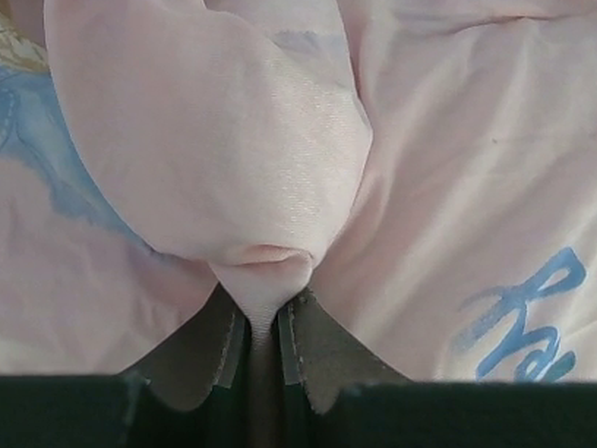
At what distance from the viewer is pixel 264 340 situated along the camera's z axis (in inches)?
4.16

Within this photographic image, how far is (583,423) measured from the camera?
0.031m

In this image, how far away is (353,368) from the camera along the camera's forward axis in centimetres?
7.9

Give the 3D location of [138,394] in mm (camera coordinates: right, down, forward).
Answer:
(-10, 11, 35)

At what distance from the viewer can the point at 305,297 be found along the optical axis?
0.371 feet

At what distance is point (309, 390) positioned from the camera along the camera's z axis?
0.069m

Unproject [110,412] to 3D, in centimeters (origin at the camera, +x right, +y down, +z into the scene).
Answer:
(-1.0, 1.0, 3.1)

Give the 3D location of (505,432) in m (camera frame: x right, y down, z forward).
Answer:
(0.011, 0.011, 0.030)

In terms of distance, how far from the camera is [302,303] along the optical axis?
0.109m

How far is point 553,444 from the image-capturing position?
0.099 feet

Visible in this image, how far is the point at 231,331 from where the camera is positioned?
9.4 cm

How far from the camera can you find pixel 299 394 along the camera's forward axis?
0.221 feet
